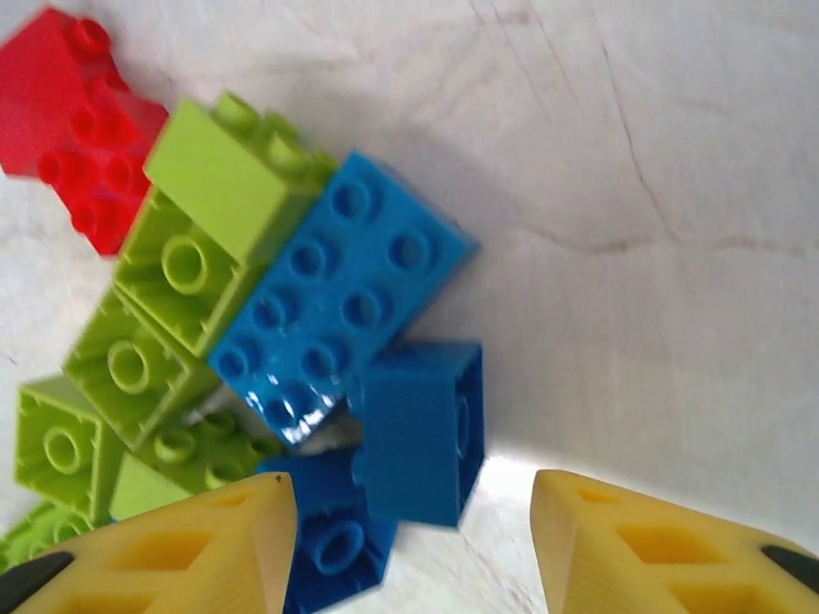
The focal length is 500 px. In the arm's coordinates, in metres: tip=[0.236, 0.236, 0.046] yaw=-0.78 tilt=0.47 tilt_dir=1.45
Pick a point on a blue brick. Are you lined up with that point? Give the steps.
Blue brick: at (371, 255)
Going straight down, the gripper lands at: (420, 484)
Gap right in the image: about -0.012 m
Gap up in the image: about 0.045 m
Image right, in the arm's axes = (cos(yaw), sin(yaw)) = (cos(-0.78), sin(-0.78)) = (0.711, -0.703)
Image up, in the arm's axes = (-sin(yaw), cos(yaw)) = (0.703, 0.711)
Move = gap right * image right + gap up * image up = -0.012 * (0.711, -0.703) + 0.045 * (0.703, 0.711) = (0.023, 0.040) m
New position = tip + move = (0.236, 0.236) + (0.023, 0.040) = (0.259, 0.276) m
Length of the move = sqrt(0.023^2 + 0.040^2) = 0.046 m
Lined up (within 0.02 m)? 0.046 >= 0.02, so no
